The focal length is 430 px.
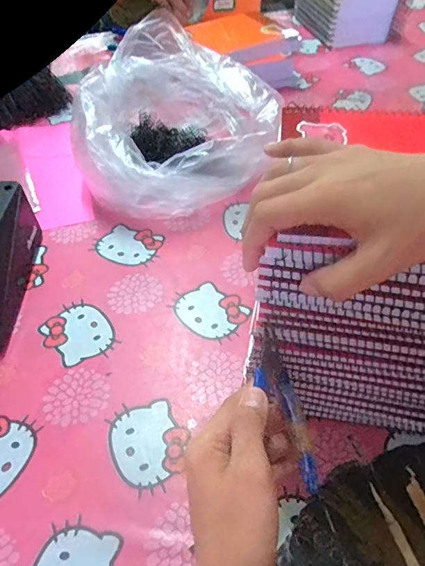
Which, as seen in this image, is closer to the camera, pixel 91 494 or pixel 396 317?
pixel 396 317

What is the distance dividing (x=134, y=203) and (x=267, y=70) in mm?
433

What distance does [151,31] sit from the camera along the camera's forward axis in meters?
0.653

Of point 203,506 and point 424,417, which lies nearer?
point 203,506

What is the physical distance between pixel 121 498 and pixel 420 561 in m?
0.260

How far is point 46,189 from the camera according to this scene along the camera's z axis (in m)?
0.683

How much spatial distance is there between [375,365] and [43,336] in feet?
1.201

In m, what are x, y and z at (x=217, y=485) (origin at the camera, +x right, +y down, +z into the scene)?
(0.003, 0.121, 0.258)

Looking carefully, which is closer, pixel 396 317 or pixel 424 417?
pixel 396 317

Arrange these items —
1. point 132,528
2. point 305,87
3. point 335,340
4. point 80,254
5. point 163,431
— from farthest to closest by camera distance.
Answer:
1. point 305,87
2. point 80,254
3. point 163,431
4. point 132,528
5. point 335,340

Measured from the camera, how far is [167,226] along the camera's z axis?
62.1 centimetres

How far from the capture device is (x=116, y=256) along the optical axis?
58.7 centimetres

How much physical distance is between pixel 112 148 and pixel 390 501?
1.671 feet

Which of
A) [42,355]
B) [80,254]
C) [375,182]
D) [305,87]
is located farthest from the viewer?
[305,87]

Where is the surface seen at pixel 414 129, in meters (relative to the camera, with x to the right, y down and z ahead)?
(0.163, -0.124, 0.348)

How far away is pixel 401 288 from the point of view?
276 mm

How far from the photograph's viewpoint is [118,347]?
1.627ft

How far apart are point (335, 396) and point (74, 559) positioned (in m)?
0.268

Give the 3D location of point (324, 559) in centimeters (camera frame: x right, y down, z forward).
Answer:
(9.4, 23.2, 36.2)

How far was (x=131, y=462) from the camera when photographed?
41.4 cm

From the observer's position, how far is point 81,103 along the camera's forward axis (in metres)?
0.604

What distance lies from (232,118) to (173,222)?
16.9 cm

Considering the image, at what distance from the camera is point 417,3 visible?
1.149 meters
